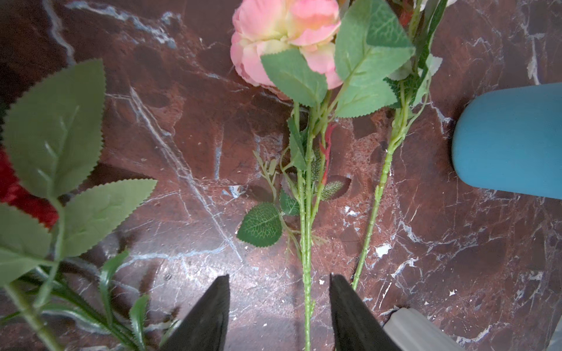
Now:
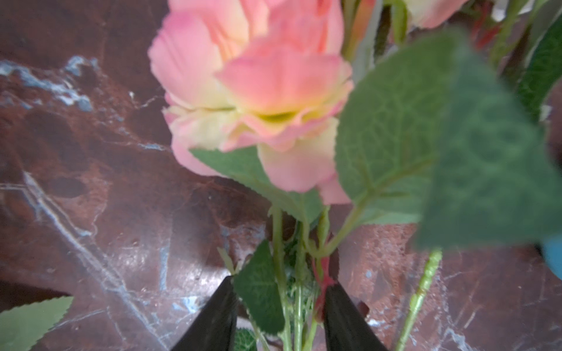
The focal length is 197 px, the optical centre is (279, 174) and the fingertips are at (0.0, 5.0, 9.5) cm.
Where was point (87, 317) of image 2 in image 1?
[165, 196]
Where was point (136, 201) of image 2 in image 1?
[201, 113]
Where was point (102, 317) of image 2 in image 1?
[175, 197]
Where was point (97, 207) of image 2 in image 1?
[176, 115]
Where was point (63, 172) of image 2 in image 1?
[155, 89]
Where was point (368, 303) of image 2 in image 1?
[349, 198]
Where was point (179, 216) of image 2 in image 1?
[228, 125]
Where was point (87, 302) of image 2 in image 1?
[166, 185]
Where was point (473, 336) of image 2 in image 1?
[417, 227]
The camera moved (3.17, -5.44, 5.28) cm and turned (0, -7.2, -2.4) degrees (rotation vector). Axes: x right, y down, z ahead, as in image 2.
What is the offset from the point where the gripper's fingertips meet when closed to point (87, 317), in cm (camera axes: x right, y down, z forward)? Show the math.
Same point in image 1: (165, 196)
Lens distortion: small
Without the rotation = (165, 196) rotated by (0, 7.2, 2.4) degrees = (195, 191)
Disparity in y = 191 - 317 = -126 px
Pixels from centre = 191 - 174 = 17 px
Depth = (focal length * move down - pixels from centre * move ahead) / disparity = (197 * (-5.44) - 17 * 5.28) / (-126) = (-1071.68 - 89.76) / (-126) = -1161.44 / (-126) = 9.2 cm
Right of the camera ≈ -9.1 cm
Down from the camera ≈ 6.3 cm
Offset = (right, down, depth) - fingertips = (-9.1, 6.3, 9.2) - (0.0, 5.0, 9.5) = (-9.1, 1.3, -0.3) cm
Between the fingers? no
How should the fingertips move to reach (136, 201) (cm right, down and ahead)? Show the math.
Same point in image 1: (201, 113)
Lens distortion: small
Without the rotation = (201, 113) rotated by (0, 7.2, 2.4) degrees = (231, 113)
Disparity in x = 231 - 136 = 95 px
Pixels from centre = 231 - 279 = -48 px
Depth = (focal length * move right - pixels from centre * move ahead) / disparity = (197 * 3.17 - (-48) * 5.28) / 95 = (624.49 - (-253.44)) / 95 = 877.93 / 95 = 9.2 cm
Right of the camera = (x - centre x) * depth / focal length = (136 - 279) * 9.2 / 197 = -6.7 cm
Down from the camera = (y - centre y) * depth / focal length = (201 - 174) * 9.2 / 197 = 1.3 cm
Offset = (right, down, depth) - fingertips = (-6.7, 1.3, 9.2) - (0.0, 5.0, 9.5) = (-6.7, -3.7, -0.3) cm
Between the fingers? no
